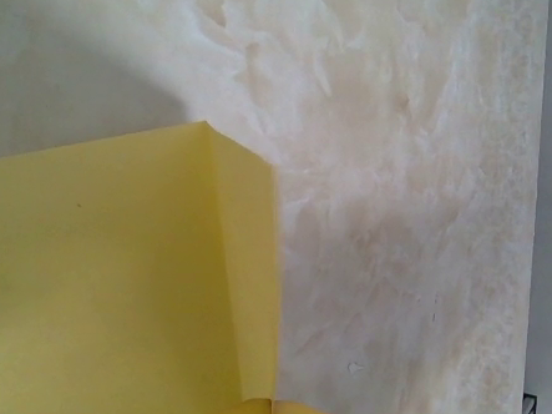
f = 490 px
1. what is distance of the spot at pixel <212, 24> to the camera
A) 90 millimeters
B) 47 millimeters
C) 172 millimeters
C)
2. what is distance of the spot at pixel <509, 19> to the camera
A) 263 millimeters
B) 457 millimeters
B)
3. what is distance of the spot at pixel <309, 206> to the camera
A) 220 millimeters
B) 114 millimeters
A)
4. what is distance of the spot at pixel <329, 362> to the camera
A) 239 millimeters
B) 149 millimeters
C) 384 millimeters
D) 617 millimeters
A)
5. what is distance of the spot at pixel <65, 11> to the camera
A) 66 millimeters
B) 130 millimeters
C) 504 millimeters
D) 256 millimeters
B)
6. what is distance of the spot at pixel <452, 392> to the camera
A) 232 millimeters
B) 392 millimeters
B)
